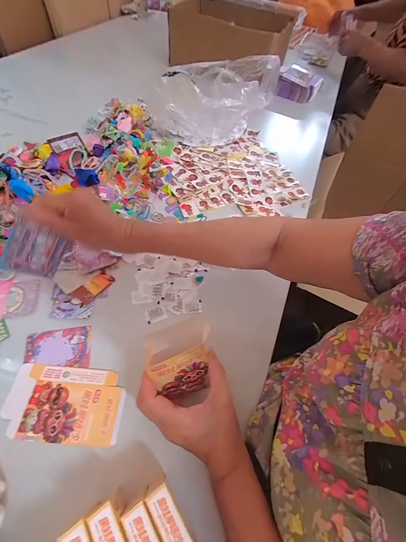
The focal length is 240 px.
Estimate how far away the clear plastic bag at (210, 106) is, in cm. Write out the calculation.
Edges: (157, 110), (273, 96)
Physical size: about 30.8 cm
Size in pixels = sqrt((273 - 157)^2 + (110 - 96)^2) = 117 px
Depth = focal length * physical size / size in pixels = 240 * 30.8 / 117 = 63.2 cm
